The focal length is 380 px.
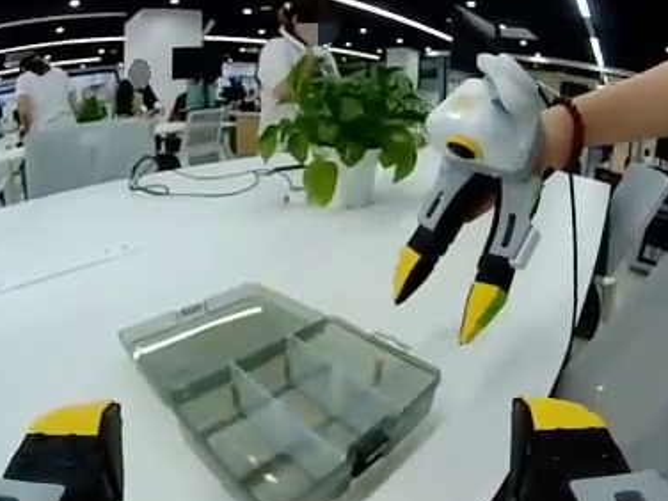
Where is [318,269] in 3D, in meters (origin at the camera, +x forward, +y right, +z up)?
(0.516, -0.021, -0.026)

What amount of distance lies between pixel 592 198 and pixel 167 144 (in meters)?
3.07

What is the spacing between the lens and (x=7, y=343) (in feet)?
0.94

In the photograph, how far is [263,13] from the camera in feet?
16.97

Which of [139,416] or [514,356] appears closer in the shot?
[139,416]

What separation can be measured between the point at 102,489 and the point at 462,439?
257mm

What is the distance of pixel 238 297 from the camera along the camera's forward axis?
0.38 metres

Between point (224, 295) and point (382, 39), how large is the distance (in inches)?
242.44

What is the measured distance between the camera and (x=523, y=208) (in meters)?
0.24

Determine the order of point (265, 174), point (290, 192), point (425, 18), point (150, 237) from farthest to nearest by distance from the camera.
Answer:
point (425, 18)
point (265, 174)
point (290, 192)
point (150, 237)

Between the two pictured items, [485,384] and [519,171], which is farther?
[485,384]

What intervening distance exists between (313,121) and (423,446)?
61.6 cm

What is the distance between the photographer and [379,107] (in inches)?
26.70

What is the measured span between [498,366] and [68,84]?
2574mm

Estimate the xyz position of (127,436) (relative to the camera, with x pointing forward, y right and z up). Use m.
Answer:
(0.227, -0.154, -0.142)

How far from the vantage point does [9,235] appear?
570 mm

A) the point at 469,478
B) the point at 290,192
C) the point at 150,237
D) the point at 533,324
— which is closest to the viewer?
the point at 469,478

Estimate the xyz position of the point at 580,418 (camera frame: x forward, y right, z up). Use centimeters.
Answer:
(8.3, 7.1, -4.8)

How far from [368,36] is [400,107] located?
18.514 ft

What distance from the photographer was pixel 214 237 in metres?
0.61

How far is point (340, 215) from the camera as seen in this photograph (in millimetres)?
736

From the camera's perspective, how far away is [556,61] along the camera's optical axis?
478.8 centimetres

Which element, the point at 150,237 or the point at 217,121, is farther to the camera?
the point at 217,121
